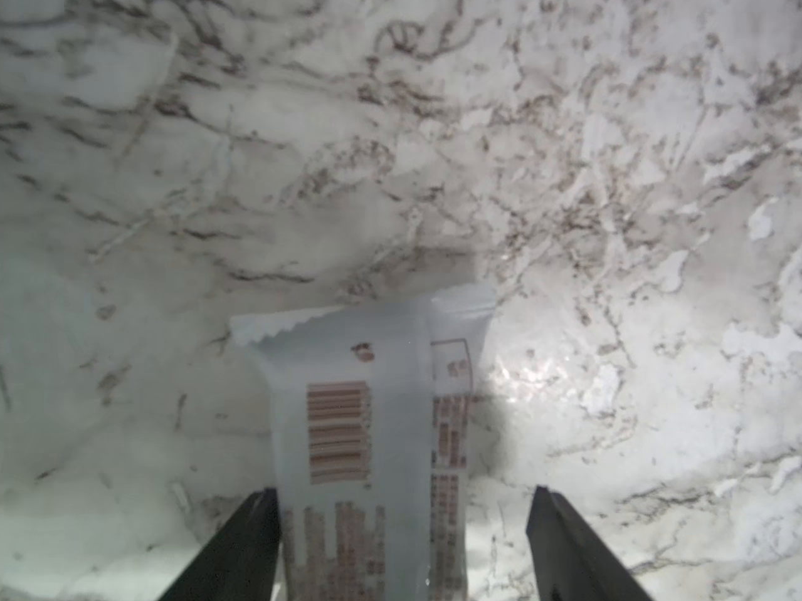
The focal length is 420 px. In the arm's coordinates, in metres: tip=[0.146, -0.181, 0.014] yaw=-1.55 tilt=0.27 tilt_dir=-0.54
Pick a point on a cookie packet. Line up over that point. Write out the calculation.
Cookie packet: at (355, 465)
Spot straight below the gripper: (398, 512)
Gap right in the picture ≈ -0.010 m
Gap up in the picture ≈ 0.019 m
Picture right, in the arm's axes = (cos(yaw), sin(yaw)) = (cos(-1.55), sin(-1.55)) = (0.021, -1.000)
Picture up, in the arm's axes = (-sin(yaw), cos(yaw)) = (1.000, 0.021)
Move = gap right × picture right + gap up × picture up = -0.010 × (0.021, -1.000) + 0.019 × (1.000, 0.021) = (0.019, 0.010) m
New position = tip + move = (0.146, -0.181) + (0.019, 0.010) = (0.165, -0.171) m
Length of the move = √(0.019² + 0.010²) = 0.021 m
Already lined up (within 0.02 m)? 0.021 ≥ 0.02, so no
